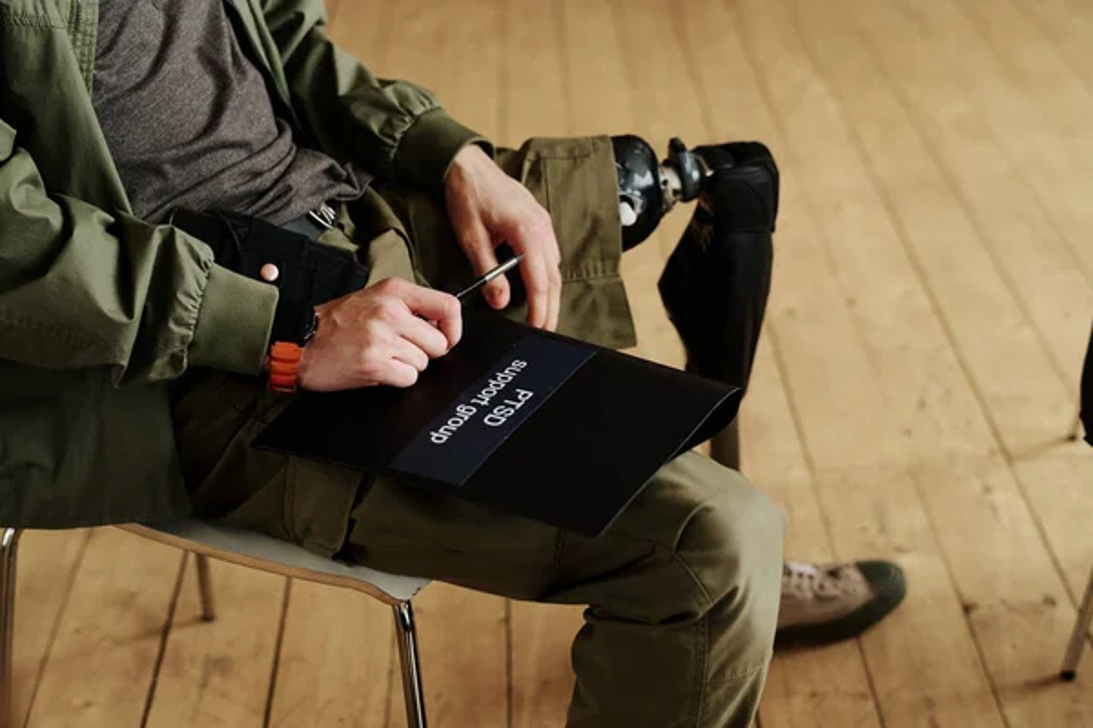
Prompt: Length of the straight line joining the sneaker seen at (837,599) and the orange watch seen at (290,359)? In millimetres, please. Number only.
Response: 671

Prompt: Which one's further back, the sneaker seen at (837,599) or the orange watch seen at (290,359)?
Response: sneaker

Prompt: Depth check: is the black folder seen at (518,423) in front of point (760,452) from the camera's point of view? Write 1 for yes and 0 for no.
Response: 1

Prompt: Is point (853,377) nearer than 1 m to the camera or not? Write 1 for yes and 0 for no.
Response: 0

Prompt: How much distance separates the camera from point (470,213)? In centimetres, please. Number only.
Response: 171.0

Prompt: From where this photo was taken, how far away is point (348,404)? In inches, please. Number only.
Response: 59.2

